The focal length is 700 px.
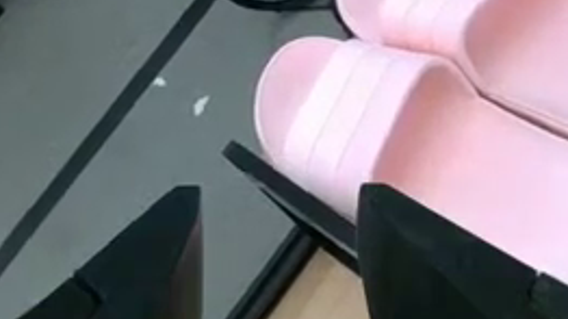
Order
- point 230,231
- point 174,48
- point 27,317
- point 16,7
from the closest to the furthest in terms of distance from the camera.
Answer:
point 27,317 → point 230,231 → point 174,48 → point 16,7

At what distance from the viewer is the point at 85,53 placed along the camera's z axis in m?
2.11

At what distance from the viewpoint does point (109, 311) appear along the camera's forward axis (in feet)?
0.22

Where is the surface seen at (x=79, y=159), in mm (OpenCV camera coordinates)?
(-581, 0, 1942)

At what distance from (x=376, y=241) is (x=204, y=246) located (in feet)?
5.23

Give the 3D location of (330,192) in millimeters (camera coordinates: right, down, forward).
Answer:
(23, 16, 383)

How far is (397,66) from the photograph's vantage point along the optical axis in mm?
375

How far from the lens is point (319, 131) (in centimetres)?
39.2

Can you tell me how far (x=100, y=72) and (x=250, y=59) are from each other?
1.679 ft

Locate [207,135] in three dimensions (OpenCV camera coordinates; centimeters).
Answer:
(-20.1, -6.3, 178.9)

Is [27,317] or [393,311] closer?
[27,317]

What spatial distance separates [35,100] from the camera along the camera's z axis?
83.03 inches

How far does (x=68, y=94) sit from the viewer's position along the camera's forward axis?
206.8 centimetres

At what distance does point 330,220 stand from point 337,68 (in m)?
0.09

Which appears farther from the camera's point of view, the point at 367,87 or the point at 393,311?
the point at 367,87

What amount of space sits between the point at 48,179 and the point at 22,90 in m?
0.38

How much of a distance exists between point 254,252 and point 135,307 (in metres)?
1.56

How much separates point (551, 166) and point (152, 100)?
163.9cm

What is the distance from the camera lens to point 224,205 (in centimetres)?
169.1

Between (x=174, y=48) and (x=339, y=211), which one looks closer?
(x=339, y=211)

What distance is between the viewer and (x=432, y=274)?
0.264 feet

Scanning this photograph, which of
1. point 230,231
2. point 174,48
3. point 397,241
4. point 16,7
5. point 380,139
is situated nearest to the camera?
point 397,241

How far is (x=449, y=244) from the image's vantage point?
85 mm
